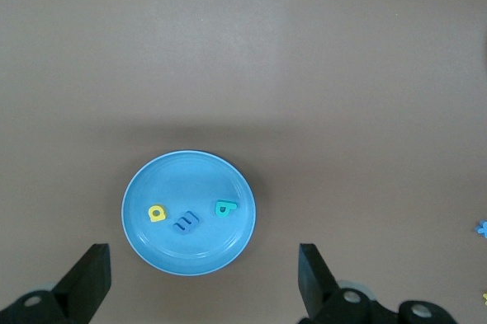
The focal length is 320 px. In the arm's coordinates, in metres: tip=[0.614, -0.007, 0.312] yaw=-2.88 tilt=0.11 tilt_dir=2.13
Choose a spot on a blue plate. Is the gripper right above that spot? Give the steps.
Blue plate: at (194, 254)
Where the gripper would land: (211, 130)
Gap right in the picture ≈ -0.033 m
Gap up in the picture ≈ -0.197 m
Picture right, in the arm's axes = (cos(yaw), sin(yaw)) = (cos(-2.88), sin(-2.88)) = (-0.966, -0.259)
Picture up, in the arm's axes = (-sin(yaw), cos(yaw)) = (0.259, -0.966)
Move = gap right × picture right + gap up × picture up = -0.033 × (-0.966, -0.259) + (-0.197) × (0.259, -0.966) = (-0.019, 0.199) m
Target = tip + move = (0.614, -0.007) + (-0.019, 0.199) = (0.595, 0.192) m
Distance to move = √((-0.019)² + 0.199²) = 0.200 m
Lined up (within 0.02 m)? 0.200 ≥ 0.02, so no
